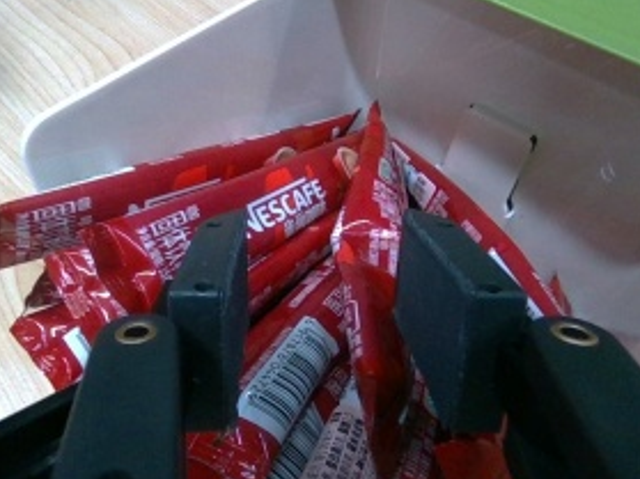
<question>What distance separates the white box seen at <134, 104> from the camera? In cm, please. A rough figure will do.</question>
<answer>13</answer>
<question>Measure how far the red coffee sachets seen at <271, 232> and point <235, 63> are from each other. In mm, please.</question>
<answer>56</answer>
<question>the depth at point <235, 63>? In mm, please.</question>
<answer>151</answer>
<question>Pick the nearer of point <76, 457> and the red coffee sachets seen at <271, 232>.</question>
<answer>point <76, 457></answer>
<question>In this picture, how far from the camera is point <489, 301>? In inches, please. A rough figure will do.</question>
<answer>3</answer>
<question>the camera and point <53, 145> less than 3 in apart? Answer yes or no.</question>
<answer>no</answer>
